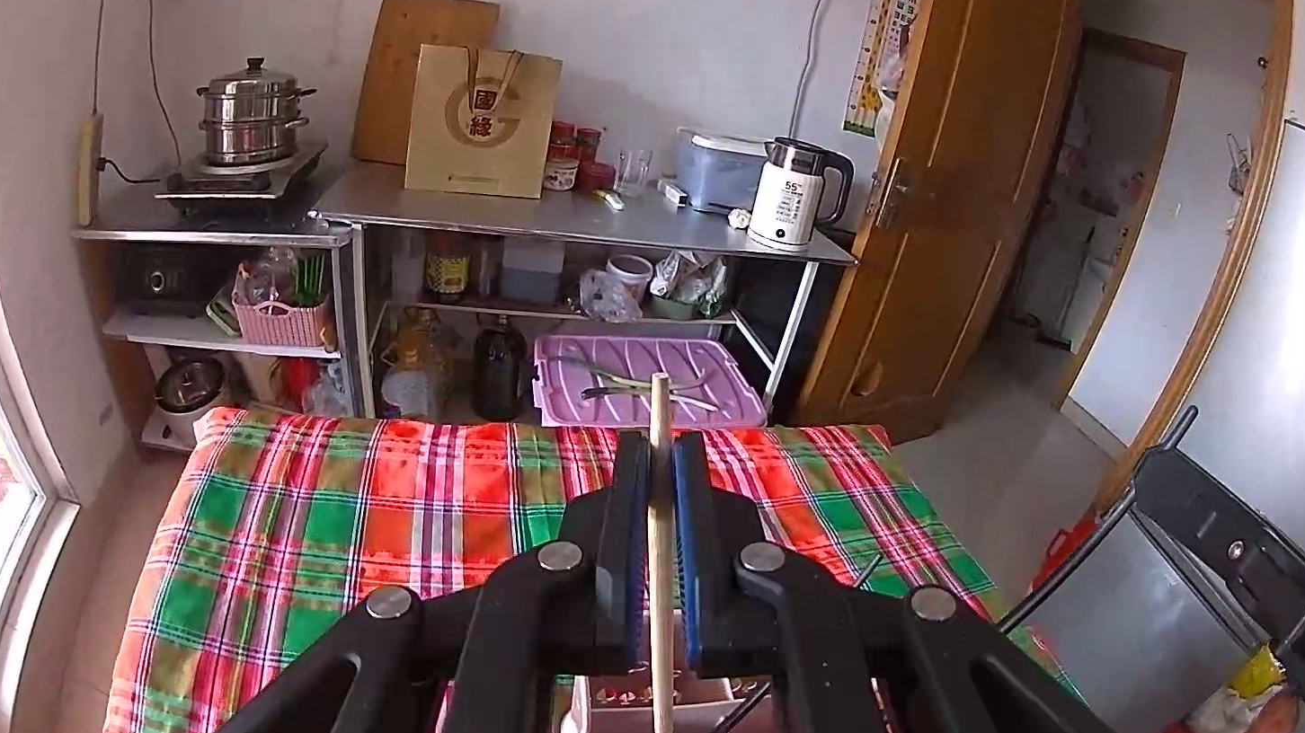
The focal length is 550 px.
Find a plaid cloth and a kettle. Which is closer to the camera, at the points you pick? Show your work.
Plaid cloth: at (288, 516), depth ≈ 36.1 cm
Kettle: at (787, 216), depth ≈ 118.7 cm
Compare the depths: 36.1 < 118.7
Closer to the camera: plaid cloth
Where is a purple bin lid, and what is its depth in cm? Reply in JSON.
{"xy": [703, 371], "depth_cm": 142.0}
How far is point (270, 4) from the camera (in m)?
0.989
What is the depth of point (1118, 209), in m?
2.836
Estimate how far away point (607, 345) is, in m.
1.460
